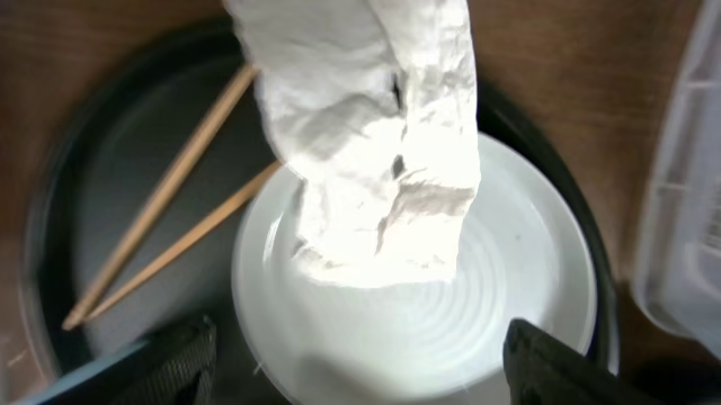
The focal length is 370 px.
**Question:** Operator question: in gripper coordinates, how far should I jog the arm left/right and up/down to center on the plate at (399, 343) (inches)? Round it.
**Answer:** Right 1 in, down 4 in

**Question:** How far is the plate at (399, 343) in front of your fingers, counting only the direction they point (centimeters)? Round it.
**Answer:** 9 cm

